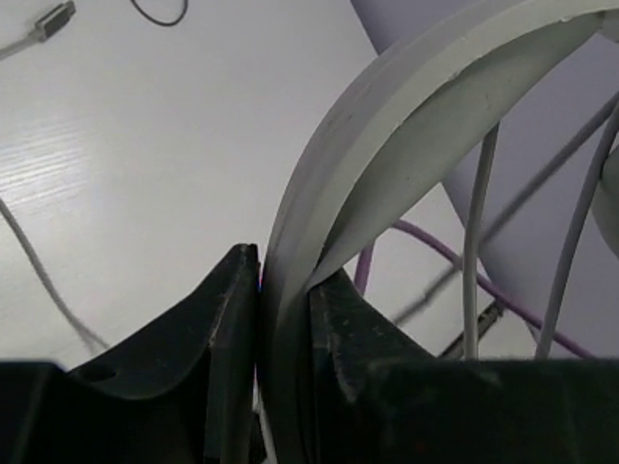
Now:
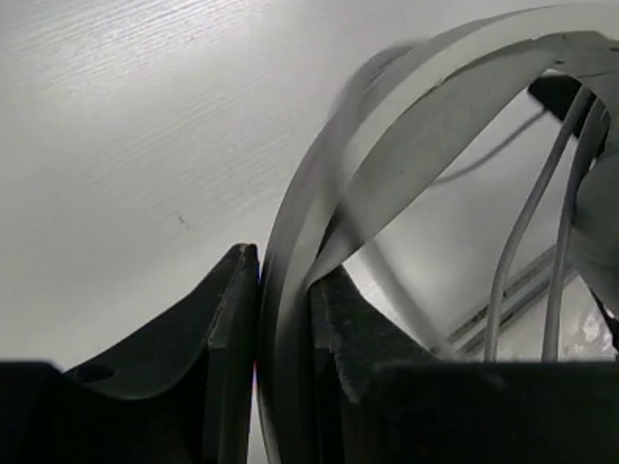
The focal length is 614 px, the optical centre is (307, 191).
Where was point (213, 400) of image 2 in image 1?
on the gripper
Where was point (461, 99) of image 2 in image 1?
moved
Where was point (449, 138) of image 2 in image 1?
moved
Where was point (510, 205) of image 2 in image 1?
hidden
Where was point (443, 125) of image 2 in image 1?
moved
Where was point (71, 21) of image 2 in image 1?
out of view
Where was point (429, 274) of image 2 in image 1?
out of view
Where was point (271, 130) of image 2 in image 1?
hidden
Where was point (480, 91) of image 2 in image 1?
moved
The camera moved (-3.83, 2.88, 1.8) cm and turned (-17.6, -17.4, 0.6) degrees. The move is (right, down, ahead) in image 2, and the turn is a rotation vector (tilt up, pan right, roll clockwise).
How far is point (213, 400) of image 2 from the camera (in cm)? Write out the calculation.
Match in image 1: it moves with the camera, so can't triangulate
Estimated depth ≈ 7.6 cm
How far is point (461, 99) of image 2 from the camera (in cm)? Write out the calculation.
Match in image 1: it moved, so can't triangulate
Estimated depth ≈ 14.4 cm
